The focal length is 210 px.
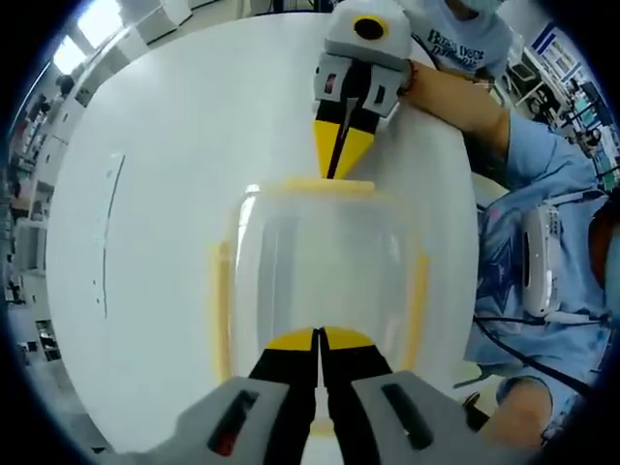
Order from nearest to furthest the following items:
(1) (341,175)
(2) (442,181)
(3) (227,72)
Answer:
(1) (341,175) < (2) (442,181) < (3) (227,72)

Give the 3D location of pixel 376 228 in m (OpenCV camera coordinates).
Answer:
(0.063, -0.003, 0.207)

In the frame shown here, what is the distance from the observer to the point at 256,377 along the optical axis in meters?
0.064

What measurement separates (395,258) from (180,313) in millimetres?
256

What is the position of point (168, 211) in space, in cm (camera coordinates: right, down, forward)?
(-18.6, -2.5, 20.8)

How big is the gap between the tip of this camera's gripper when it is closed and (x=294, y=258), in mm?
84

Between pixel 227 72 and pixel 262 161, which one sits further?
pixel 227 72

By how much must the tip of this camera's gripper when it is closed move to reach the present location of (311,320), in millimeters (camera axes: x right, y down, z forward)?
(-2, 40, 69)

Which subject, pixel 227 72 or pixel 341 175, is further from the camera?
pixel 227 72

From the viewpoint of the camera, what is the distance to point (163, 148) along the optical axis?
222mm

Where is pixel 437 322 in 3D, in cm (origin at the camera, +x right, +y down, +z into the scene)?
(14.3, 10.7, 19.2)

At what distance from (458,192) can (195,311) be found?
1.165ft

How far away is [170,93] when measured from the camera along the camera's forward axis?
0.241 metres

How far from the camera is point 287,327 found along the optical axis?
19.2 cm

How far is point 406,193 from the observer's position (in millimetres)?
213

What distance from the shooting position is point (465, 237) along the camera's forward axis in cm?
20.7

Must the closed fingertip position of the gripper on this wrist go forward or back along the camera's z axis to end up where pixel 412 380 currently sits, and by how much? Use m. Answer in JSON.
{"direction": "back", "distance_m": 0.072}

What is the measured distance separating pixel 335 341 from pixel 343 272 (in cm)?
11.4

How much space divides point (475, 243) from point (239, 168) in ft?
1.010

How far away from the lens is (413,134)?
225 millimetres

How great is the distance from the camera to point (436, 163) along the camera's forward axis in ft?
0.722

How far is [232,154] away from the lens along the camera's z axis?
0.218 meters

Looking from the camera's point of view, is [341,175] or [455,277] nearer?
[341,175]

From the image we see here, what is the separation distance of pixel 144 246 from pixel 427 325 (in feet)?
1.208

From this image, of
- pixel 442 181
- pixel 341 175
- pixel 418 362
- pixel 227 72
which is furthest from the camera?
pixel 227 72

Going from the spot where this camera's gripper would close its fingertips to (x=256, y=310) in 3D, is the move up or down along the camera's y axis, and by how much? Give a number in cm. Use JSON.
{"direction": "down", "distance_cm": 3.1}

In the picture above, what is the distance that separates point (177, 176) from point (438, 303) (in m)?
0.358
